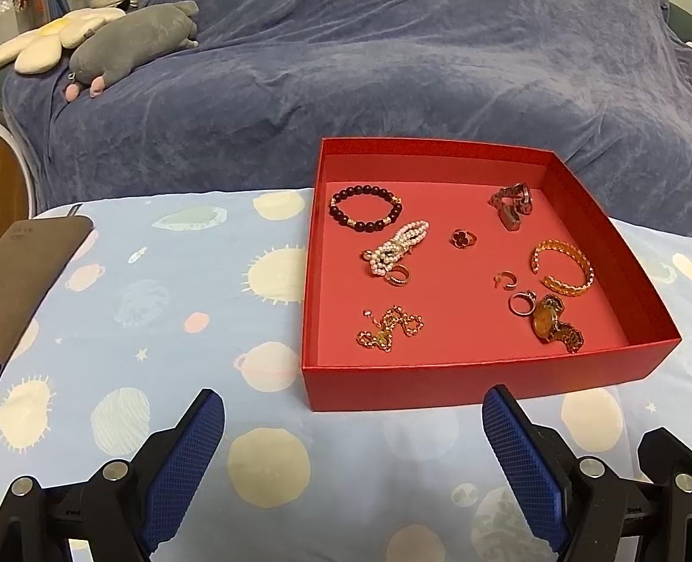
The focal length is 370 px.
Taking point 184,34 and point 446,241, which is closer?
point 446,241

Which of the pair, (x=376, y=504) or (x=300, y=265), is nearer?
(x=376, y=504)

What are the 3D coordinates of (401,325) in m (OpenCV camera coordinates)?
(0.037, 0.029, 0.241)

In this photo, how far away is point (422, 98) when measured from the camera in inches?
26.01

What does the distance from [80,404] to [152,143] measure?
71.8 centimetres

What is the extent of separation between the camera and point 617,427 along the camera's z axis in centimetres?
17.9

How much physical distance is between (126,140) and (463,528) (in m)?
0.94

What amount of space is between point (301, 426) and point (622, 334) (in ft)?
0.81

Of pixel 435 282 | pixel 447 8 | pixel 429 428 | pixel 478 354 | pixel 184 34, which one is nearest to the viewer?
pixel 429 428

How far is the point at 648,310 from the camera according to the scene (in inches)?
7.87

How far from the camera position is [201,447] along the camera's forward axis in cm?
8.6

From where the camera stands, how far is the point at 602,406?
0.628 feet

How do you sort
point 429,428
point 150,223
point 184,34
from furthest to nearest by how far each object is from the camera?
point 184,34 > point 150,223 > point 429,428

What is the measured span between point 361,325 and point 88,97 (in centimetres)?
98.7

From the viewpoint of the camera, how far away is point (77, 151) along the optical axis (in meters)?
0.73

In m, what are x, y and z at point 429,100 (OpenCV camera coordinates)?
(0.162, -0.360, 0.659)

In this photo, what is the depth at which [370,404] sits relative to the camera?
0.632 feet

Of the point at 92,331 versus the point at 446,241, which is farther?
the point at 446,241

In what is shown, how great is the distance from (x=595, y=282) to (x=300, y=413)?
259 millimetres

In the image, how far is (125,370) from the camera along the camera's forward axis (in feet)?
0.71

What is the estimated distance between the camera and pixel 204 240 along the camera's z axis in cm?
30.4

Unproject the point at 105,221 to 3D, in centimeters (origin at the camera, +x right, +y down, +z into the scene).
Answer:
(-26.0, -6.7, 33.6)

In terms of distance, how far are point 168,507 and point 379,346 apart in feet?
0.58
